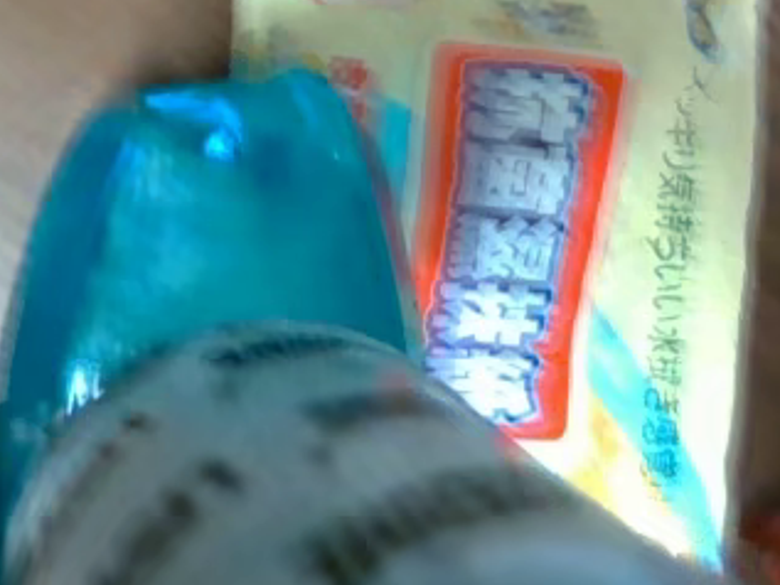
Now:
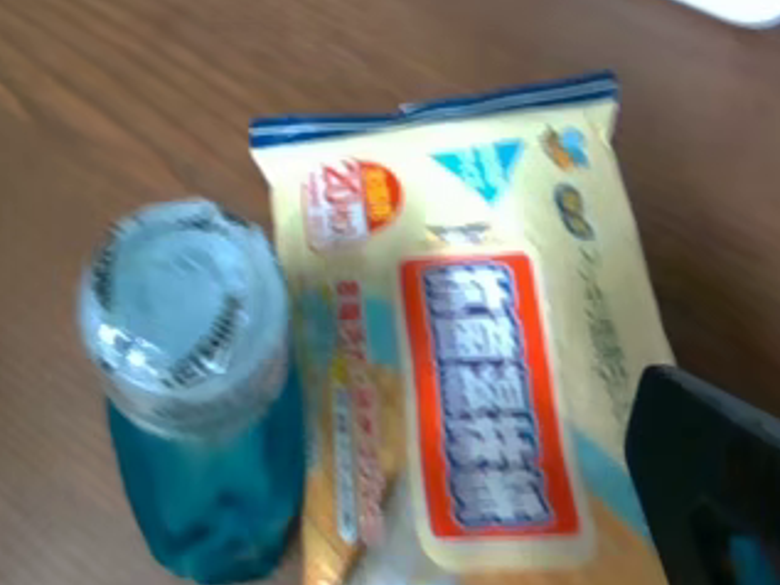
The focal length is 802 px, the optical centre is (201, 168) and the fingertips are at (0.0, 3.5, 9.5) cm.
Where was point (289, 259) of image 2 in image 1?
out of view
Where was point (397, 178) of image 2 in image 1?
out of view
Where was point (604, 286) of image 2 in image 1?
[702, 128]
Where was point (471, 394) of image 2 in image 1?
[485, 256]
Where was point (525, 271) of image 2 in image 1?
[612, 92]
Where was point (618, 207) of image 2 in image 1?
[758, 10]
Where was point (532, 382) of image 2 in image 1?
[568, 250]
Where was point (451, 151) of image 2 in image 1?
out of view
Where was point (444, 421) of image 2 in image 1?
[439, 286]
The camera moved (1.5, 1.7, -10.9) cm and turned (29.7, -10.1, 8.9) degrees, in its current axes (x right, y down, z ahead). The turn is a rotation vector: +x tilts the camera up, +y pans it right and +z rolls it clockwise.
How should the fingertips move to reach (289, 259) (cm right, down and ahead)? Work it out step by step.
In image 1: out of view, so can't triangulate
Depth by eye: about 27.1 cm
Right of the camera = (x - centre x) * depth / focal length = (289 - 201) * 27.1 / 802 = 3.0 cm
Down from the camera = (y - centre y) * depth / focal length = (259 - 168) * 27.1 / 802 = 3.1 cm
Offset = (right, down, depth) - fingertips = (3.0, 3.1, 27.1) - (0.0, 3.5, 9.5) = (3.0, -0.4, 17.6) cm
Is that point where the fingertips would close? no
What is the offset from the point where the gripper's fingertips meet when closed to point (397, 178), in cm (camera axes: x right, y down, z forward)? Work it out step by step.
In image 1: out of view, so can't triangulate
Depth by eye: about 27.4 cm
Right of the camera = (x - centre x) * depth / focal length = (397 - 201) * 27.4 / 802 = 6.7 cm
Down from the camera = (y - centre y) * depth / focal length = (178 - 168) * 27.4 / 802 = 0.3 cm
Offset = (right, down, depth) - fingertips = (6.7, 0.3, 27.4) - (0.0, 3.5, 9.5) = (6.7, -3.2, 17.9) cm
Is that point where the fingertips would close? no
